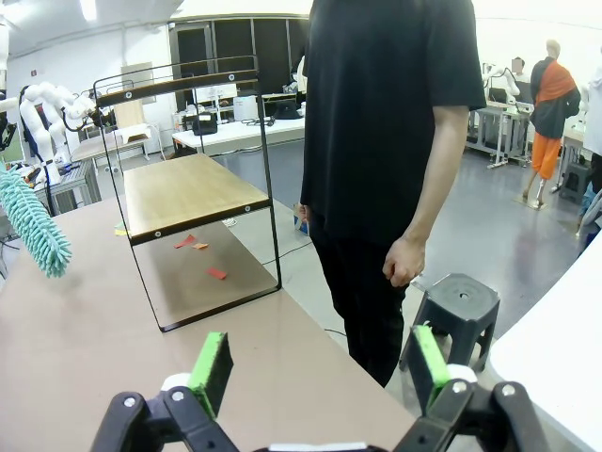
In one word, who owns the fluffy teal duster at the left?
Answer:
Unknown
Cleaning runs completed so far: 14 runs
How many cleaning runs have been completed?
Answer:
14 runs
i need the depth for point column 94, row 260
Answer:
Approximately 68.3 cm.
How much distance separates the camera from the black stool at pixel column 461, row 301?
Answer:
Approximately 112.2 cm.
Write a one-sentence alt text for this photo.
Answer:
A person in dark clothes stands beside a table holding a small rack, with robot arms and a mannequin in the room behind.
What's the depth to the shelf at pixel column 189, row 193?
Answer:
Approximately 53.2 cm.
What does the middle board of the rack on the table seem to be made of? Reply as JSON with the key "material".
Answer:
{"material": "wood"}
